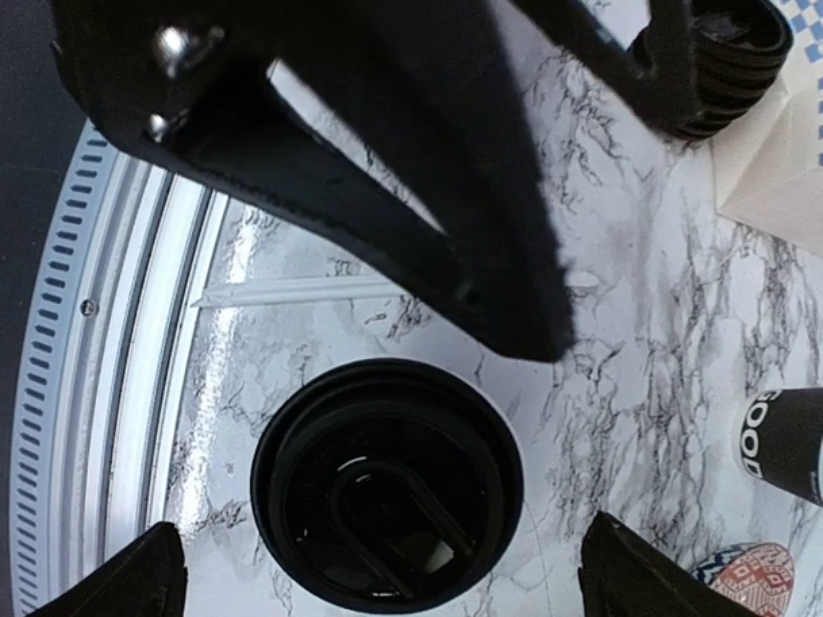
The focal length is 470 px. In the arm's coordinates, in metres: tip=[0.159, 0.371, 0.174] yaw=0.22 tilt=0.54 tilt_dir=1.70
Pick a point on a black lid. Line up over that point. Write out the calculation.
Black lid: pixel (388, 470)
Where the gripper would land: (375, 505)
Offset right in the picture ≈ 0.004 m
Offset up in the picture ≈ 0.011 m
Picture right, in the arm's axes = (cos(yaw), sin(yaw)) = (cos(0.22), sin(0.22)) = (0.976, 0.218)
Picture up, in the arm's axes = (-sin(yaw), cos(yaw)) = (-0.218, 0.976)
Move = offset right * picture right + offset up * picture up = 0.004 * (0.976, 0.218) + 0.011 * (-0.218, 0.976) = (0.002, 0.012) m
New position = tip + move = (0.159, 0.371) + (0.002, 0.012) = (0.161, 0.383) m
Length of the move = sqrt(0.002^2 + 0.012^2) = 0.012 m
Lined up to begin with (within 0.02 m)? 0.012 < 0.02, so yes
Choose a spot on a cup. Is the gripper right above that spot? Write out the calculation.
Cup: pixel (779, 436)
Where the gripper would land: (375, 505)
Offset right in the picture ≈ 0.261 m
Offset up in the picture ≈ -0.015 m, ignoring height (the point only appears above the landing spot because of the viewpoint)
Picture right, in the arm's axes = (cos(yaw), sin(yaw)) = (cos(0.22), sin(0.22)) = (0.976, 0.218)
Picture up, in the arm's axes = (-sin(yaw), cos(yaw)) = (-0.218, 0.976)
Move = offset right * picture right + offset up * picture up = 0.261 * (0.976, 0.218) + (-0.015) * (-0.218, 0.976) = (0.258, 0.042) m
New position = tip + move = (0.159, 0.371) + (0.258, 0.042) = (0.417, 0.413) m
Length of the move = sqrt(0.258^2 + 0.042^2) = 0.261 m
Lined up (within 0.02 m)? 0.261 >= 0.02, so no
